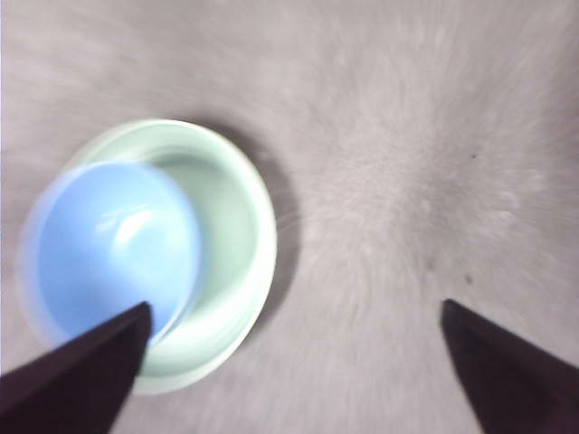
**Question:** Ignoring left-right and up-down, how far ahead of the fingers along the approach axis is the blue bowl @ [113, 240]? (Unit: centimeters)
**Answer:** About 18.9 cm

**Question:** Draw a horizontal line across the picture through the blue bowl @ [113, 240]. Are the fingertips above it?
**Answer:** No

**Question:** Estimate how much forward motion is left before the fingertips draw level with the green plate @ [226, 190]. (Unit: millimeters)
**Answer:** About 177 mm

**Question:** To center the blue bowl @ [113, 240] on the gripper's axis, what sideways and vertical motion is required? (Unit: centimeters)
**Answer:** 14.4 cm to the left, 6.2 cm down

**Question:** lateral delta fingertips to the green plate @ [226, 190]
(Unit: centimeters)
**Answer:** 5.1 cm to the left

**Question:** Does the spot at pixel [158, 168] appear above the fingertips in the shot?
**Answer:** Yes

